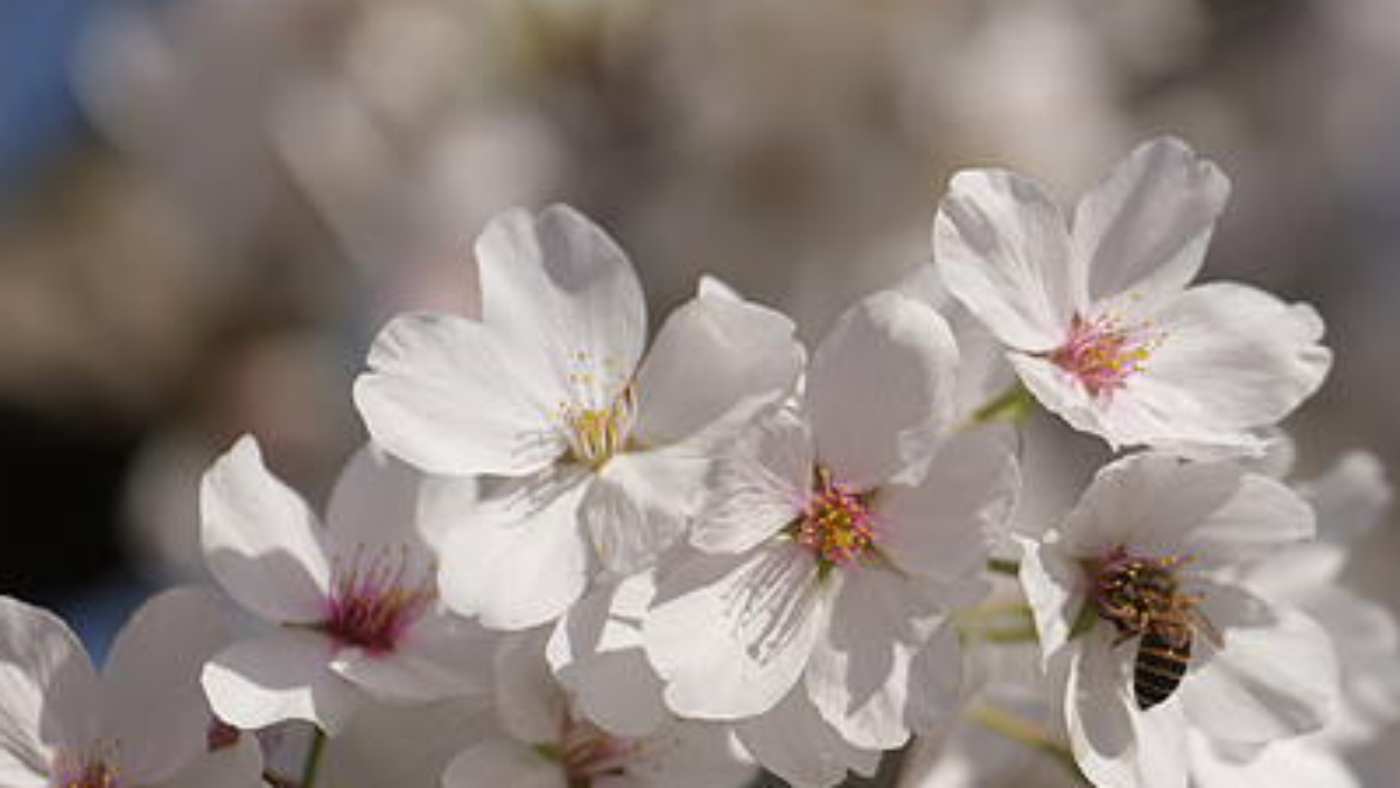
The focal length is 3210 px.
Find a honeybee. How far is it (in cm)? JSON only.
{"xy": [1153, 621], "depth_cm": 25.4}
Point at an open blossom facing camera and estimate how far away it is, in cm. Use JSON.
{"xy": [841, 541], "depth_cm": 24.9}
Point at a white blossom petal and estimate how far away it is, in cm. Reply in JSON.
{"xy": [1219, 369], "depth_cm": 26.0}
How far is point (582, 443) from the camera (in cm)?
25.3
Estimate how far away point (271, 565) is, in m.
0.253
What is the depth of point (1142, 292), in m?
0.262
